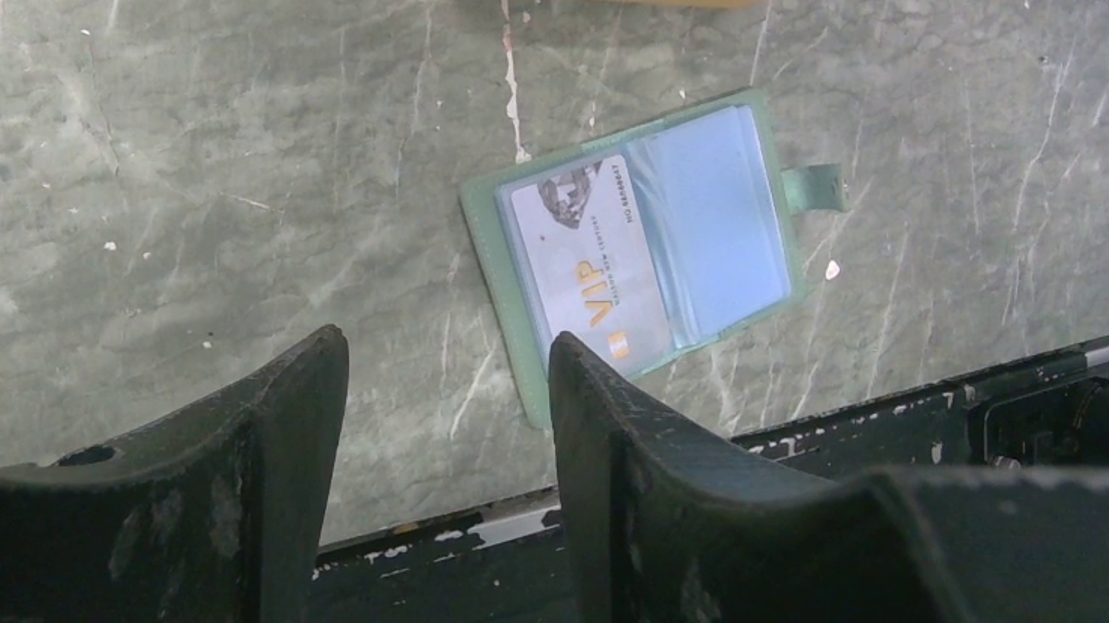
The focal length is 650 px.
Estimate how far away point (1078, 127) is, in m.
0.402
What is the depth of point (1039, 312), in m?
0.395
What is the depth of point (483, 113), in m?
0.256
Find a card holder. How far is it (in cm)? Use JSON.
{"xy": [632, 232], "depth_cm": 27.1}
